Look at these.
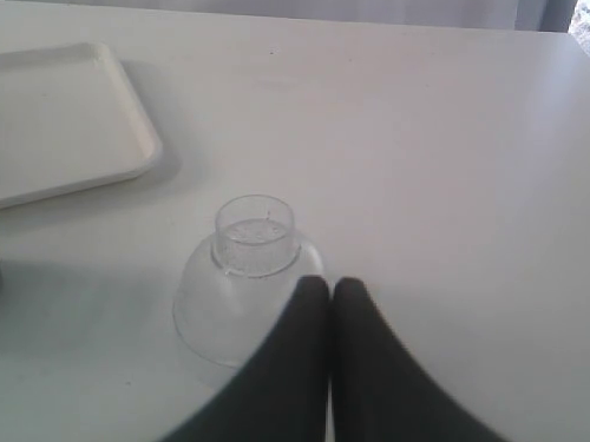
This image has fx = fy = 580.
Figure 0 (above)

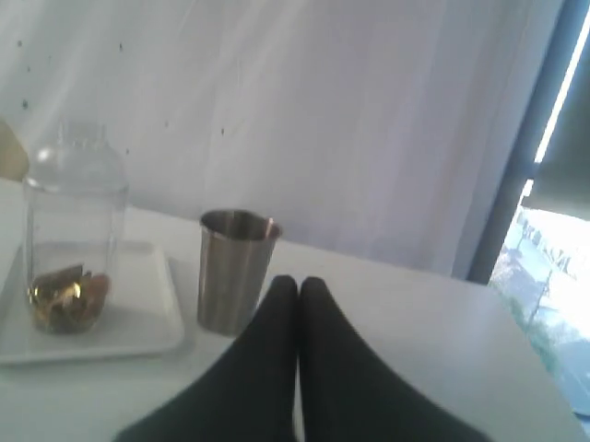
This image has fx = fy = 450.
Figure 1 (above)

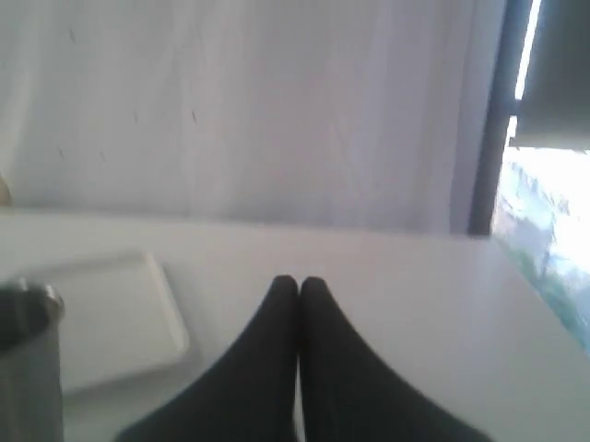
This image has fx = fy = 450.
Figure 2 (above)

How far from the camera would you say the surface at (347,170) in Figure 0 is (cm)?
44.8cm or so.
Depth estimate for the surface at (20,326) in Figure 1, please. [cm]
Close to 43.8cm.
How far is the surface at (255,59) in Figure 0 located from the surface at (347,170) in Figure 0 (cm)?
Looks like 21.4cm.
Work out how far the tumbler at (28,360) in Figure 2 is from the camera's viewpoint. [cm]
Around 28.1cm.
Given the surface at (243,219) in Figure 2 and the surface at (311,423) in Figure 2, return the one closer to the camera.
The surface at (311,423) in Figure 2 is the nearer one.
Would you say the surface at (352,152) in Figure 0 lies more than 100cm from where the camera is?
No
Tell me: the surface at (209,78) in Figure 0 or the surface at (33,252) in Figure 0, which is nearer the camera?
The surface at (33,252) in Figure 0, I think.
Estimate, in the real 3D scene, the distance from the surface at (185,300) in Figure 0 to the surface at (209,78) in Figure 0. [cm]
About 29.5cm, straight-line.
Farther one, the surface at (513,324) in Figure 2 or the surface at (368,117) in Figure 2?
The surface at (368,117) in Figure 2 is the more distant one.
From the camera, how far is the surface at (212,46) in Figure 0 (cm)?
I'd estimate 62.2cm.
